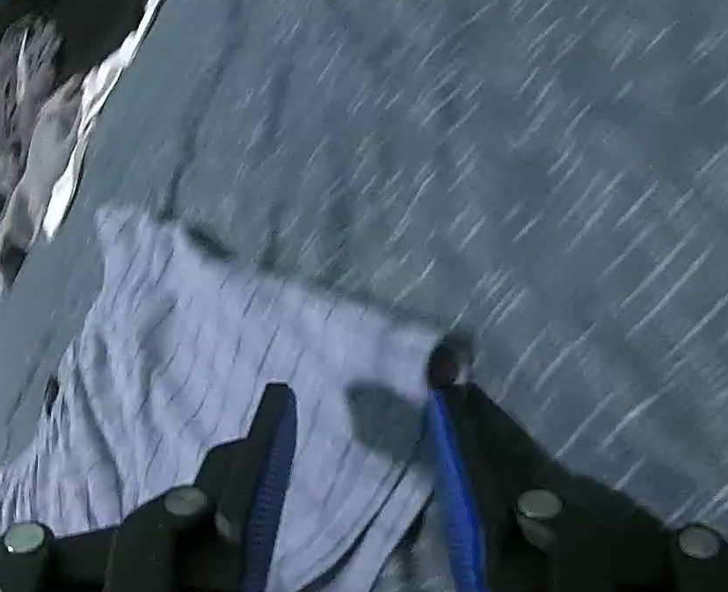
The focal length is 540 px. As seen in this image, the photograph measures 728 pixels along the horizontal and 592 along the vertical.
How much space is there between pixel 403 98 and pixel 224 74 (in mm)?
152

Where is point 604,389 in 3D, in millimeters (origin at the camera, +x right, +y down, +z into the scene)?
(44, 18, 93)

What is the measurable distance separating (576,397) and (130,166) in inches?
13.24

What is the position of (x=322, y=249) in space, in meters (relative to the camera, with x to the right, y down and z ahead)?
(-0.013, -0.015, 0.170)

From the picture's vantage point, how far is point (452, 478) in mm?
92

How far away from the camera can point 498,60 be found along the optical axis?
135 millimetres

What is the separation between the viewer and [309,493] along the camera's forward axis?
142mm

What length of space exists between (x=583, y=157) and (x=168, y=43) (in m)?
0.382

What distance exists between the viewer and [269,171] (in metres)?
0.206

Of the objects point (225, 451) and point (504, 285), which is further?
point (504, 285)

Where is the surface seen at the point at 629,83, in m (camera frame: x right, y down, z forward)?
(0.059, -0.047, 0.103)

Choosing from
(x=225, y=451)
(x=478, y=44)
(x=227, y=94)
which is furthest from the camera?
(x=227, y=94)

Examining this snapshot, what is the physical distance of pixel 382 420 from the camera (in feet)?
0.434

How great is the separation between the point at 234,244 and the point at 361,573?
13.4cm

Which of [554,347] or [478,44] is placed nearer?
[554,347]

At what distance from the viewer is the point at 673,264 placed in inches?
3.45

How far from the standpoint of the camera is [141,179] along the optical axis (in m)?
0.315

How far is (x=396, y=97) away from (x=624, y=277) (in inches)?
3.84

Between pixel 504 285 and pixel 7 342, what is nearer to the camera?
pixel 504 285

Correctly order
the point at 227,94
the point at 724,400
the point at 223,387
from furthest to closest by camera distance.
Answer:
the point at 227,94
the point at 223,387
the point at 724,400

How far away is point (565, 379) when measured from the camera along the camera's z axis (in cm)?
9.9

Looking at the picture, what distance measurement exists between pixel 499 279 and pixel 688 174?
0.156ft

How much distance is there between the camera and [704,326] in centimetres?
8.0
